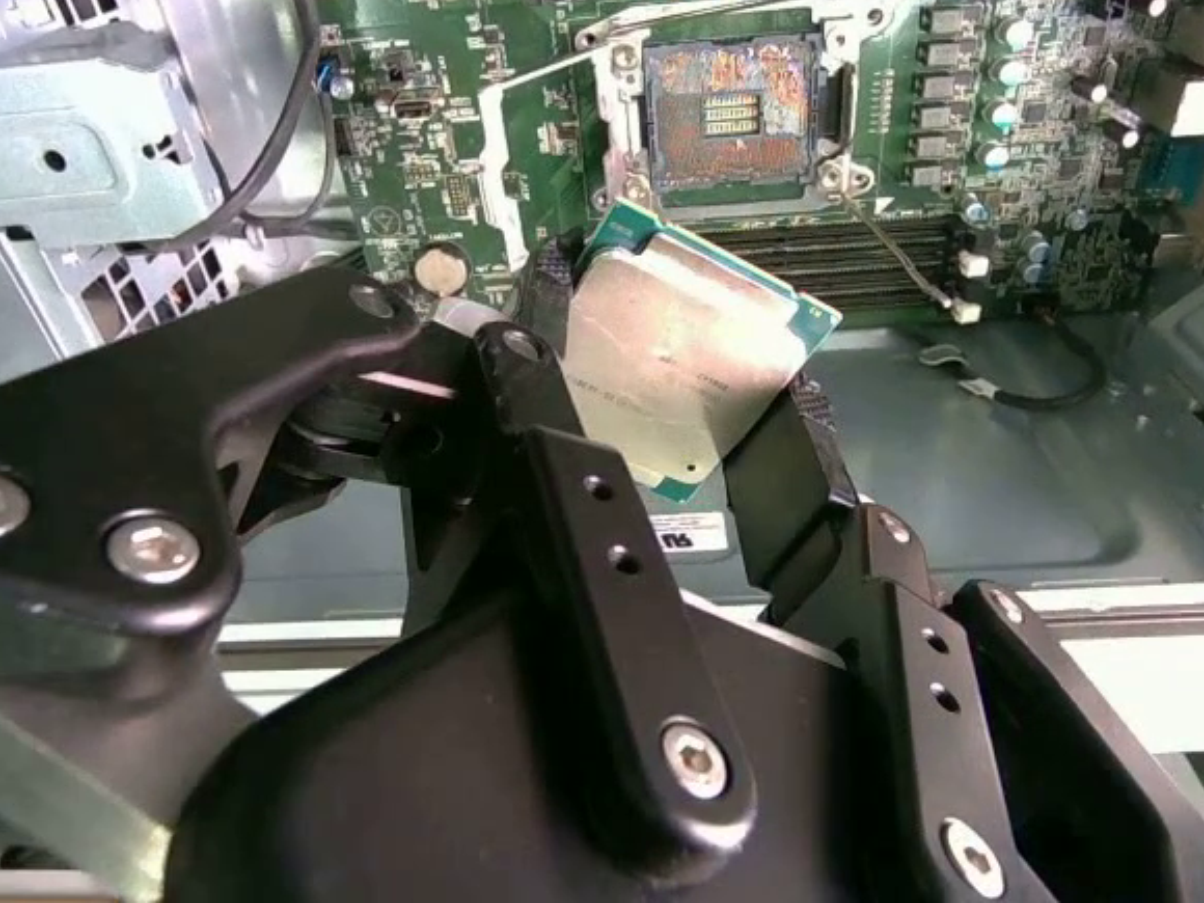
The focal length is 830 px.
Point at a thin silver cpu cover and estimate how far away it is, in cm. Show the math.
Position in the image: (683, 341)
Edge pixels: (573, 302), (762, 411)
Span in the image = √((762 - 573)² + (411 - 302)²) = 218 px
Real span ≈ 4.0 cm
Depth = focal length × real span / span in the image = 830 × 4.0 / 218 = 15.2 cm
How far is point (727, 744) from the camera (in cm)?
6.7
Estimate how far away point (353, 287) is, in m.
0.108
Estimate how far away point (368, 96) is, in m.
0.288
